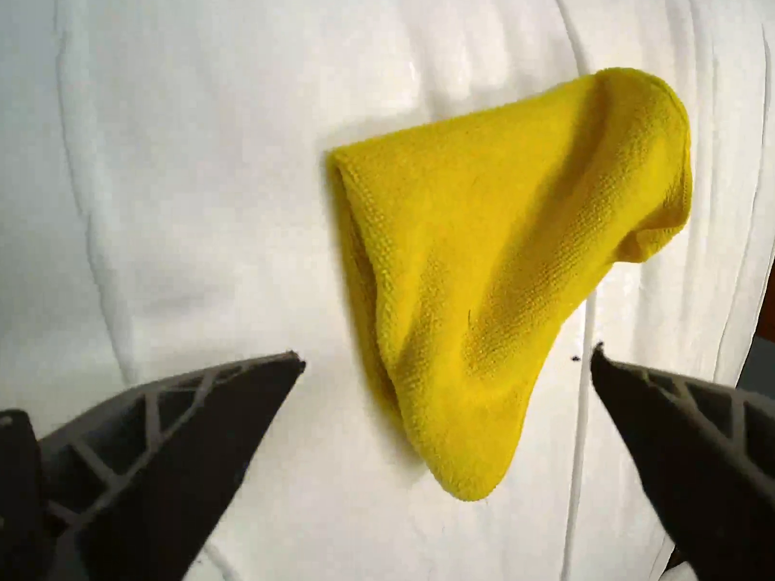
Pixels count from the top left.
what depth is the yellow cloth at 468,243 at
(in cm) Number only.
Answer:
19.4
